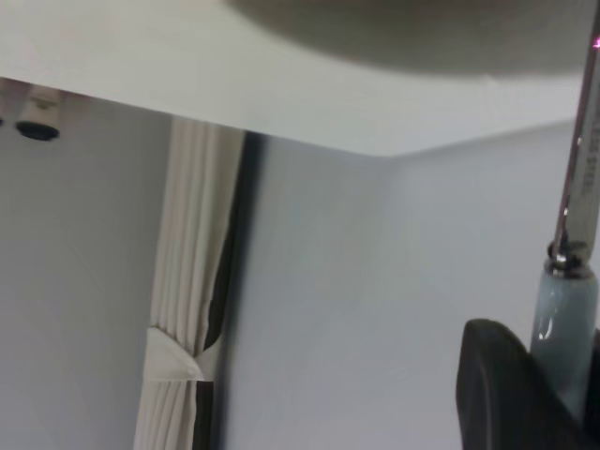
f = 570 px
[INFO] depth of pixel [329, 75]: 38 centimeters
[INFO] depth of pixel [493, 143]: 50 centimeters
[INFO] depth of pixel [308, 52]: 35 centimeters
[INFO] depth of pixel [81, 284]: 128 centimeters
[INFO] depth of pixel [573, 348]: 11 centimeters
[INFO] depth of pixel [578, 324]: 11 centimeters
